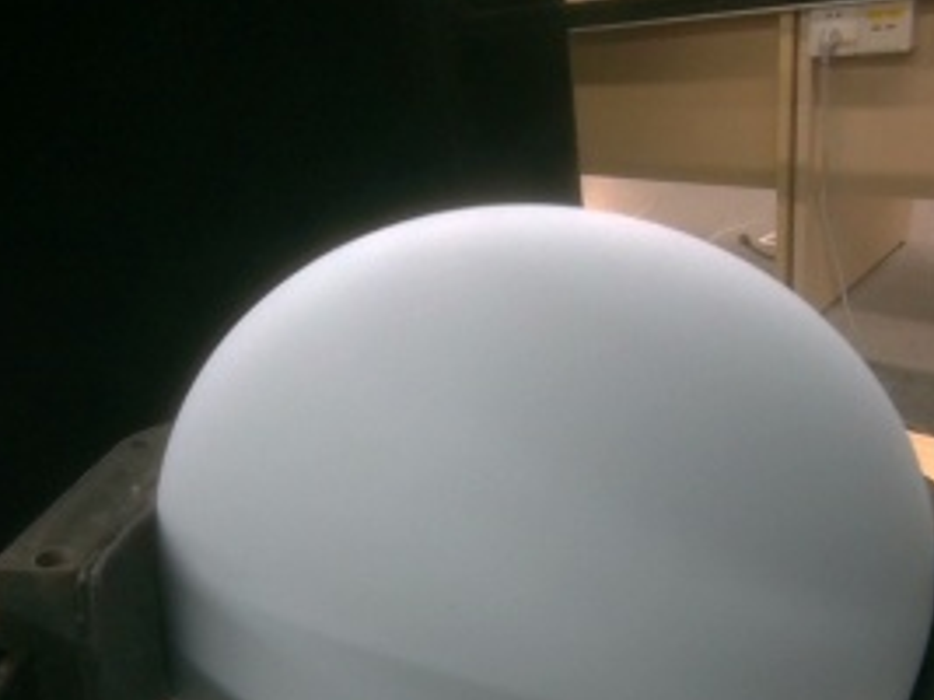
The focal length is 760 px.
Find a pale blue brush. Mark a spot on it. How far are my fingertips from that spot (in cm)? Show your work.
Where the fingertips would meet: pixel (478, 453), depth ≈ 11.2 cm
Pale blue brush: pixel (543, 533), depth ≈ 6.7 cm
Ahead = object depth − fingertip depth = 6.7 − 11.2 = -4.5 cm
Right of the fingertips ≈ 0.2 cm
Down from the fingertips ≈ 0.4 cm
Straight-line distance = √(ahead² + right² + down²) = √((-4.5)² + 0.2² + 0.4²) = 4.5 cm
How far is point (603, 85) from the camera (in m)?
1.78
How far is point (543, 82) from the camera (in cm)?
128.0
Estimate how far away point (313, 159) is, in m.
1.28
